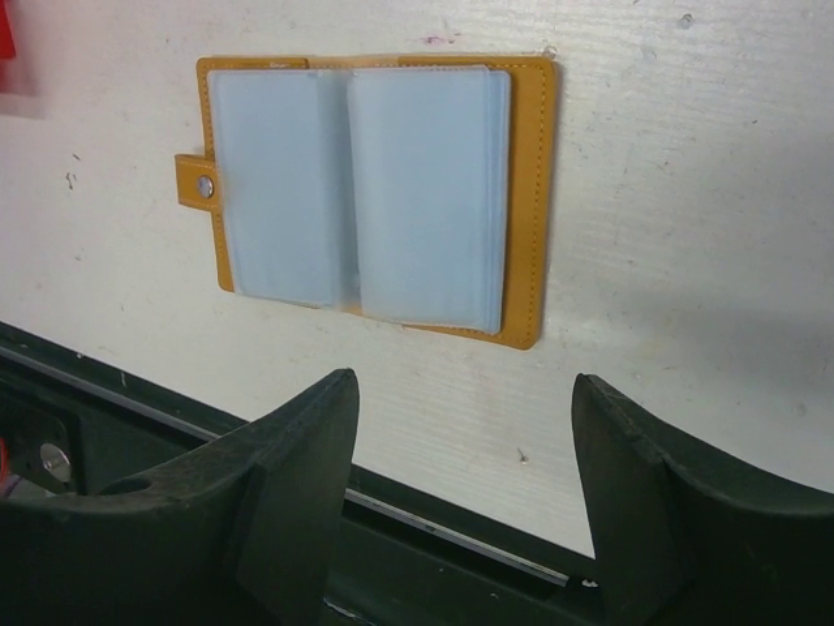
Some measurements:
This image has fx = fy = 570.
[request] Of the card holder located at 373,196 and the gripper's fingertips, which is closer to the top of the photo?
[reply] The card holder located at 373,196 is closer to the top edge than the gripper's fingertips.
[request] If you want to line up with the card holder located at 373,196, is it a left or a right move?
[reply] Left for the card holder located at 373,196.
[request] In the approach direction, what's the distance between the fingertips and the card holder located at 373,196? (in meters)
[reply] About 0.093 metres.
